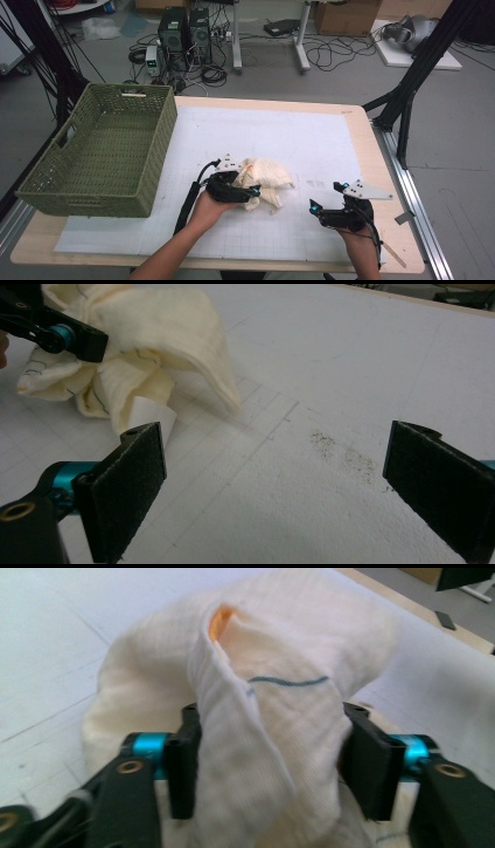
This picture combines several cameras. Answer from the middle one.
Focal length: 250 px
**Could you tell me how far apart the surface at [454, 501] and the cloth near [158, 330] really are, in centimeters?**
18.1 cm.

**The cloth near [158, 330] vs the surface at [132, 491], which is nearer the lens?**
The surface at [132, 491].

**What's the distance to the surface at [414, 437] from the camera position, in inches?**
3.2 in.

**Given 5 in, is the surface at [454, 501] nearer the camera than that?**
Yes.

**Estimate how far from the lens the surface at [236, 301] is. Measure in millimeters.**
363 mm.

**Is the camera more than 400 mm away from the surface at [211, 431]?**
No.

